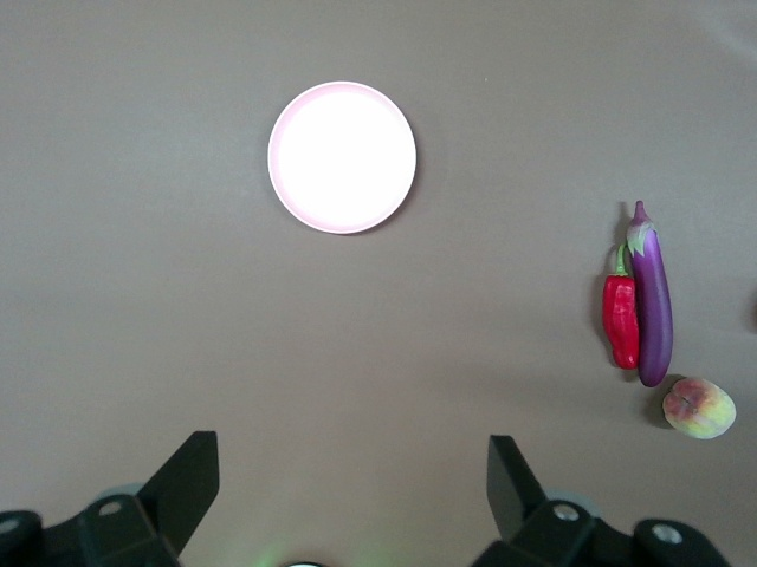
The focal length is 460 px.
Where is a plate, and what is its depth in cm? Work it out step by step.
Pixel: (343, 144)
Opposite edges: (341, 82), (341, 233)
Apparent size = 233 - 82 = 151 px
Actual size ≈ 19.8 cm
Distance = focal length × actual size / apparent size = 460 × 19.8 / 151 = 60.3 cm
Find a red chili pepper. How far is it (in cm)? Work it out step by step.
Pixel: (619, 298)
Opposite edges: (616, 265), (624, 368)
Apparent size = √((624 - 616)² + (368 - 265)²) = 103 px
Actual size ≈ 14.2 cm
Distance = focal length × actual size / apparent size = 460 × 14.2 / 103 = 63.4 cm
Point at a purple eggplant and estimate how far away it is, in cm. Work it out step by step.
Pixel: (653, 295)
Opposite edges: (643, 203), (659, 383)
Apparent size = √((659 - 643)² + (383 - 203)²) = 181 px
Actual size ≈ 24.2 cm
Distance = focal length × actual size / apparent size = 460 × 24.2 / 181 = 61.5 cm
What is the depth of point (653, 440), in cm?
65.8
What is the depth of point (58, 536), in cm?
10.2
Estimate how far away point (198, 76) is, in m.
0.63
